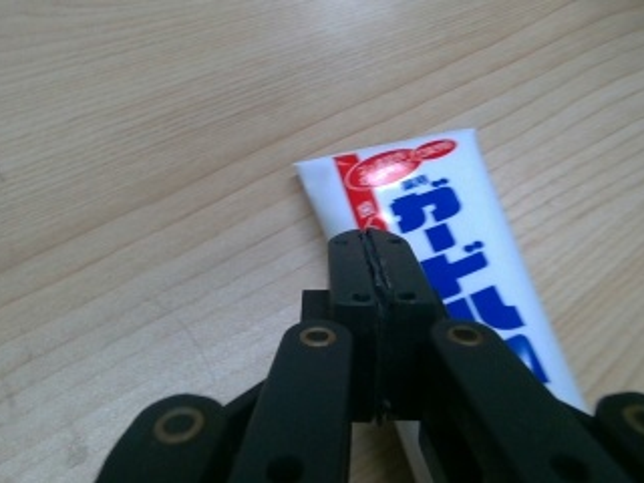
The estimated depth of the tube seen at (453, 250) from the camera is 0.135 metres.
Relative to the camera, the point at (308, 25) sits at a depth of 0.177 metres.
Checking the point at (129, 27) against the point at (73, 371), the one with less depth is the point at (73, 371).
